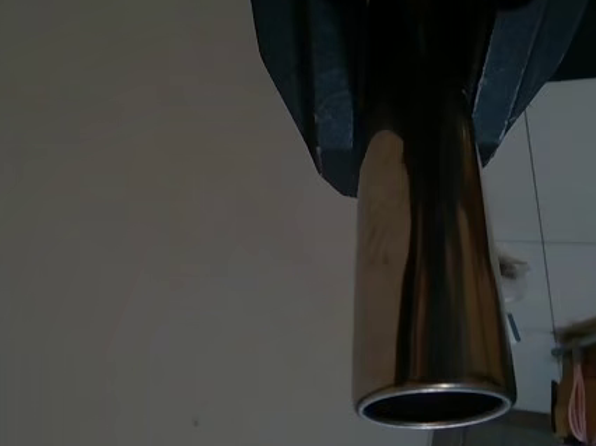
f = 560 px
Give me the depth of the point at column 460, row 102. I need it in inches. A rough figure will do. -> 3 in
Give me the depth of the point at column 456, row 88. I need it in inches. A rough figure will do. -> 3 in
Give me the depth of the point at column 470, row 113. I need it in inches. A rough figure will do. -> 3 in
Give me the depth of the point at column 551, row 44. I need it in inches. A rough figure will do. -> 3 in
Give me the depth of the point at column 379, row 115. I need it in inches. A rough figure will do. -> 3 in
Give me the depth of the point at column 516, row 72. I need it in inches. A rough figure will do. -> 3 in
